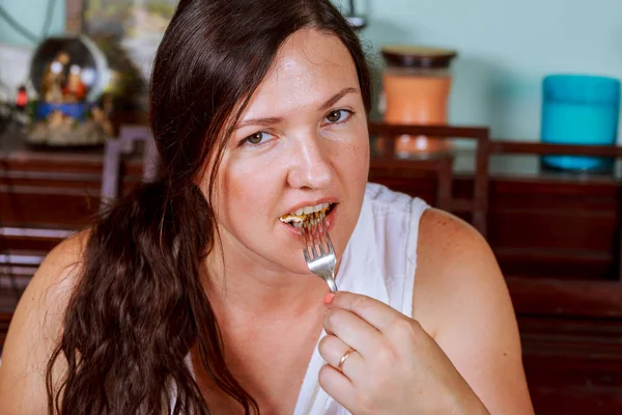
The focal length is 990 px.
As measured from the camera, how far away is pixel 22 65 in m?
2.87

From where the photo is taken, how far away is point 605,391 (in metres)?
2.15

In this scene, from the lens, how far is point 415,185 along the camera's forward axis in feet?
8.11

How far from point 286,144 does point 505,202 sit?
1.40 meters

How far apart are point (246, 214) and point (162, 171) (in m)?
0.32

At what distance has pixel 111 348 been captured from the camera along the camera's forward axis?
1.46 m

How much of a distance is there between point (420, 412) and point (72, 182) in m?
1.62

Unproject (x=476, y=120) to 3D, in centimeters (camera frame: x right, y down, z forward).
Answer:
(48, -25, 290)

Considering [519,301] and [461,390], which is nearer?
[461,390]

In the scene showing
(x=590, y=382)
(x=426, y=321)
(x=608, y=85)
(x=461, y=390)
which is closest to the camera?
(x=461, y=390)

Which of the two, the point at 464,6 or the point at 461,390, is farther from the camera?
the point at 464,6

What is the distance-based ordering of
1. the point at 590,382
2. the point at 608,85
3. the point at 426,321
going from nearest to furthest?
the point at 426,321 → the point at 590,382 → the point at 608,85

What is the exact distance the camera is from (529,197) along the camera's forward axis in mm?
2555

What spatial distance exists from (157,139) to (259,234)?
23cm

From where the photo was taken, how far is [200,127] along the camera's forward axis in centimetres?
130

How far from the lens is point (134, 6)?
286 cm

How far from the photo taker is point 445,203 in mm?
2395

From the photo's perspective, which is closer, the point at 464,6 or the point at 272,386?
the point at 272,386

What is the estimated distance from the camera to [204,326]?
1.53 metres

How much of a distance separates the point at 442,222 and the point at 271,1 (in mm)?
492

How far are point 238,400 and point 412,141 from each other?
4.06 ft

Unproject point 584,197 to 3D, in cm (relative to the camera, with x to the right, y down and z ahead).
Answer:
(70, -3, 255)

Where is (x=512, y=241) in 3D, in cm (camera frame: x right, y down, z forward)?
(52, 9, 258)
